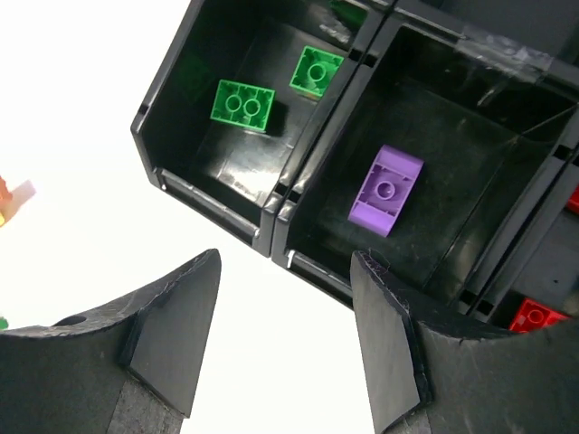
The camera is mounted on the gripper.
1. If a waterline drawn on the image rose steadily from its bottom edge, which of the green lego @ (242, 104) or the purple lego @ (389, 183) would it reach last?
The green lego
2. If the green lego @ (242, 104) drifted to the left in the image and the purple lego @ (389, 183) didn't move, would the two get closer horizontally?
No
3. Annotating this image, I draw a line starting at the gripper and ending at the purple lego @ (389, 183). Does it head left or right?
Right
